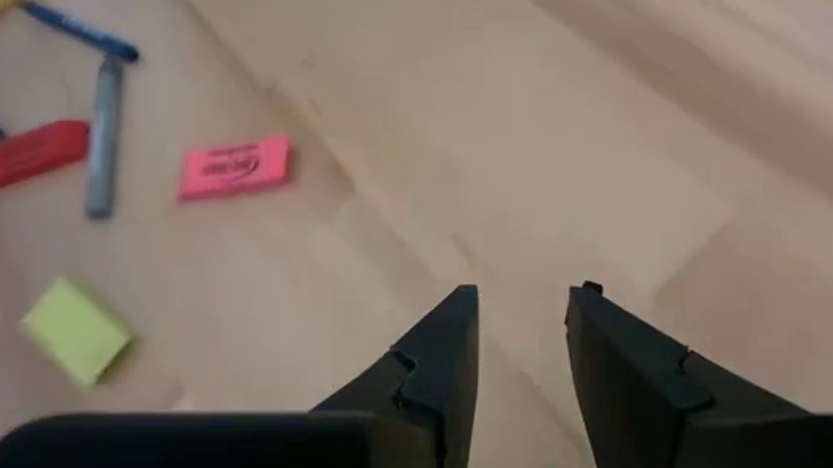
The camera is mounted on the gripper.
Left or right: which way must the jaws travel to line up with the blue crayon at x=52, y=18?
Left
Relative to where the hand is now, is the pink eraser left or right?
Left
up or down in the cam view to aim at the blue crayon at x=52, y=18
Up
How far is it, along the gripper's heading, from the fingertips to the blue crayon at x=52, y=18, in inches?
7.2 inches
